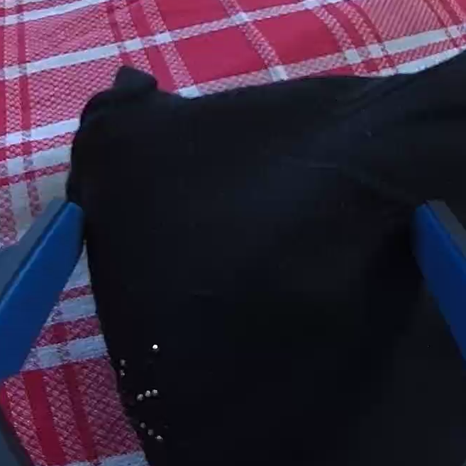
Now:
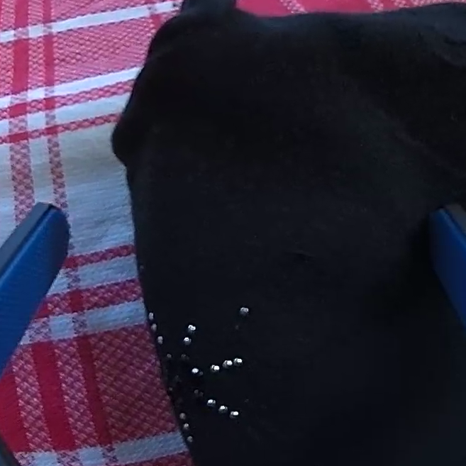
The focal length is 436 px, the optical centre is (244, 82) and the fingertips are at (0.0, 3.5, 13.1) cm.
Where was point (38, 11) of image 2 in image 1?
[13, 52]
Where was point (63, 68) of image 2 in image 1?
[39, 111]
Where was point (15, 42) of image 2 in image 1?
out of view
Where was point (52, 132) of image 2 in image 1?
[30, 177]
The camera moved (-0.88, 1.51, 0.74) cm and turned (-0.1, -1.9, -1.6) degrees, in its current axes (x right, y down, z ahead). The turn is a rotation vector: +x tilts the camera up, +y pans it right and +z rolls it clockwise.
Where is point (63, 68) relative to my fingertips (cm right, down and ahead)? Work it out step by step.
Same point in image 1: (39, 111)
Lens distortion: too large to triangulate
Estimated depth ≈ 16.4 cm
Right of the camera ≈ -7.2 cm
Down from the camera ≈ -0.6 cm
From the fingertips = (right, down, depth) - fingertips = (-7.2, -0.6, 16.4) - (0.0, 3.5, 13.1) = (-7.2, -4.1, 3.3) cm
Between the fingers? no
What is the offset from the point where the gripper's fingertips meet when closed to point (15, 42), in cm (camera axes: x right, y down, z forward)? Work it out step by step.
Same point in image 1: out of view, so can't triangulate
Estimated depth ≈ 17.0 cm
Right of the camera ≈ -9.9 cm
Down from the camera ≈ -1.7 cm
From the fingertips = (right, down, depth) - fingertips = (-9.9, -1.7, 17.0) - (0.0, 3.5, 13.1) = (-9.9, -5.2, 3.9) cm
Between the fingers? no
